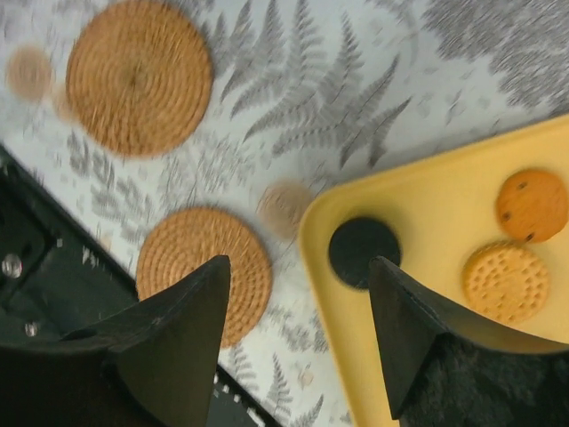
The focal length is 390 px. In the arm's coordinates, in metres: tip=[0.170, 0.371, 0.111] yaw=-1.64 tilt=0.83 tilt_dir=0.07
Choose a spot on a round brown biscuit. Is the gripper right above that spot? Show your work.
Round brown biscuit: pixel (533, 195)
Going straight down, the gripper lands at: (323, 237)
Error right in the picture ≈ 0.126 m
Error up in the picture ≈ 0.028 m
Picture right, in the arm's axes = (cos(yaw), sin(yaw)) = (cos(-1.64), sin(-1.64)) = (-0.069, -0.998)
Picture up, in the arm's axes = (-sin(yaw), cos(yaw)) = (0.998, -0.069)
Move = error right · picture right + error up · picture up = 0.126 · (-0.069, -0.998) + 0.028 · (0.998, -0.069) = (0.019, -0.128) m
New position = tip + move = (0.170, 0.371) + (0.019, -0.128) = (0.189, 0.243) m
Length of the move = √(0.019² + (-0.128)²) = 0.129 m
Lined up (within 0.02 m)? 0.129 ≥ 0.02, so no
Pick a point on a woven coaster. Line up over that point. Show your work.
Woven coaster: pixel (138, 68)
Going straight down, the gripper lands at: (323, 237)
Error right in the picture ≈ -0.126 m
Error up in the picture ≈ 0.115 m
Picture right, in the arm's axes = (cos(yaw), sin(yaw)) = (cos(-1.64), sin(-1.64)) = (-0.069, -0.998)
Picture up, in the arm's axes = (-sin(yaw), cos(yaw)) = (0.998, -0.069)
Move = error right · picture right + error up · picture up = -0.126 · (-0.069, -0.998) + 0.115 · (0.998, -0.069) = (0.123, 0.118) m
New position = tip + move = (0.170, 0.371) + (0.123, 0.118) = (0.293, 0.489) m
Length of the move = √(0.123² + 0.118²) = 0.170 m
Lined up before the move (within 0.02 m)? 0.170 ≥ 0.02, so no
